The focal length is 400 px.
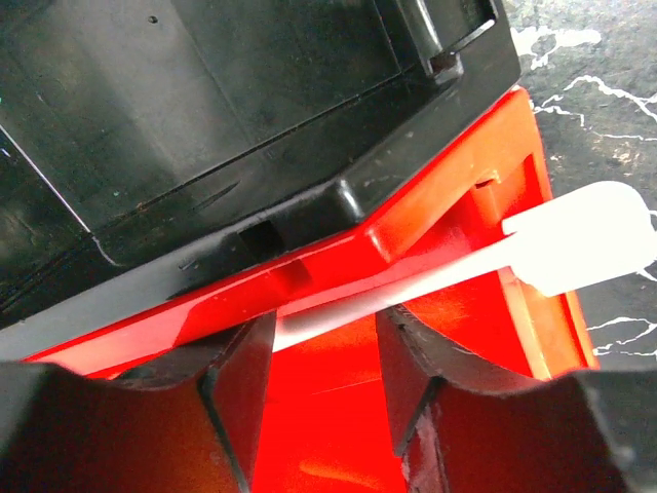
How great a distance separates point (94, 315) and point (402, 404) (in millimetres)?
75

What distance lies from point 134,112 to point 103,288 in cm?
8.8

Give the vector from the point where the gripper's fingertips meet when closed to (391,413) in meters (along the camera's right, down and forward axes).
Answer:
(0.020, 0.029, -0.031)

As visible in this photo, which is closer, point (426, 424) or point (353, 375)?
point (426, 424)

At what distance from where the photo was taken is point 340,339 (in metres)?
0.187

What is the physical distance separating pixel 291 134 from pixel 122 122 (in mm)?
64

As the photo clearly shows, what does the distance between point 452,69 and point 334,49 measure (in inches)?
2.26

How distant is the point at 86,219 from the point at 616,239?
18.7 centimetres

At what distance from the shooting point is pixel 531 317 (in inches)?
4.47

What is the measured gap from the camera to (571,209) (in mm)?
91

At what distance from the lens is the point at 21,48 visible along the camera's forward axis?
13.7 cm

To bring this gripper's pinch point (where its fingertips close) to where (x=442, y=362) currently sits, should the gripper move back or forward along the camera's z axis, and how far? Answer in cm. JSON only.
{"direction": "back", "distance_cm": 6.7}

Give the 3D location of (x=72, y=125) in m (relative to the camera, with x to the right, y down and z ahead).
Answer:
(-0.097, -0.047, 0.149)

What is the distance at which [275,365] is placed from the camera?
0.202m

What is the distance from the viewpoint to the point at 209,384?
0.069 m

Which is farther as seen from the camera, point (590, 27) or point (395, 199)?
point (590, 27)

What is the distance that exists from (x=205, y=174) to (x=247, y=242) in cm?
9.1

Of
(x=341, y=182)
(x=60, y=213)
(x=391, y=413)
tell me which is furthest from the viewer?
(x=60, y=213)

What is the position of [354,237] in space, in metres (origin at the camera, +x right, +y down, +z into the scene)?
(0.004, -0.002, 0.068)

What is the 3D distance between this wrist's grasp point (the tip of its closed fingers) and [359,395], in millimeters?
70

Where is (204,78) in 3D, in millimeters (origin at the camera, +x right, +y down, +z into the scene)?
(-42, -58, 134)

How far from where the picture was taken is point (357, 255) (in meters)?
0.070

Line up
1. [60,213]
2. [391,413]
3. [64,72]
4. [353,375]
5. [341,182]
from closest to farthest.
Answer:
[341,182] < [391,413] < [64,72] < [60,213] < [353,375]

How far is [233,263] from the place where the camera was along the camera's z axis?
0.246ft

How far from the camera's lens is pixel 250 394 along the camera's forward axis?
104 mm

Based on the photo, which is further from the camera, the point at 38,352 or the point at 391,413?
the point at 391,413

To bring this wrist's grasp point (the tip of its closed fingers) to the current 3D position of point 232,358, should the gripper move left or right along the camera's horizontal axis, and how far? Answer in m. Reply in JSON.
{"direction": "left", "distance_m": 0.019}
